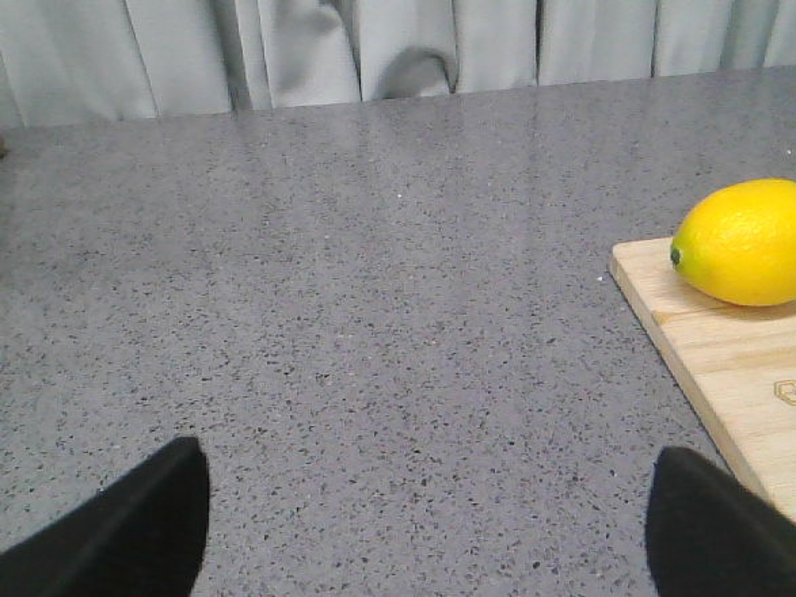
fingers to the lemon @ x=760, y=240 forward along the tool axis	8 in
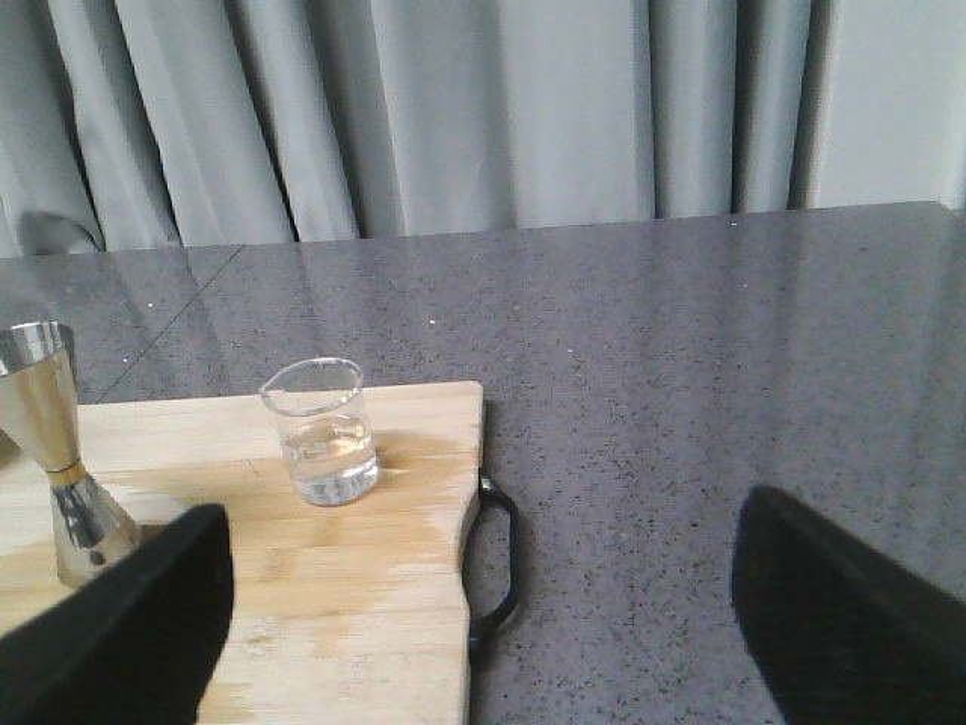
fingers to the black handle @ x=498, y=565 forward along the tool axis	8 in
